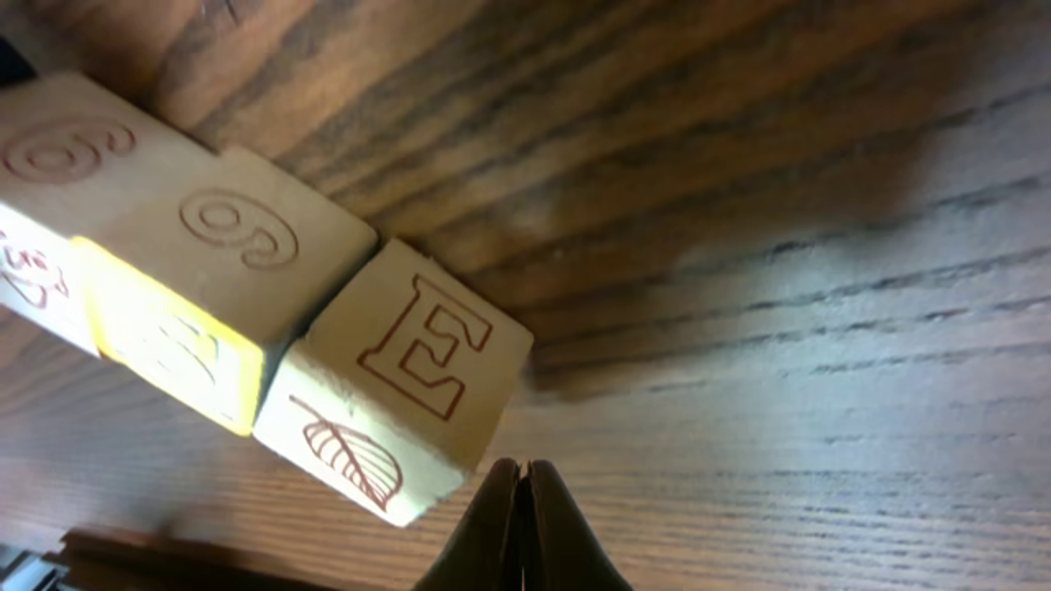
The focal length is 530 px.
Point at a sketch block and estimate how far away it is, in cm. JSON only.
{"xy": [396, 383], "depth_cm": 7.7}
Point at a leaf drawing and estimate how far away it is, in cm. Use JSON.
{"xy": [345, 448], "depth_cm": 8.1}
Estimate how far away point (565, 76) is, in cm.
6.8
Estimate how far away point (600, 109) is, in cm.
6.9
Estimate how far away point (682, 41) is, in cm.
6.1
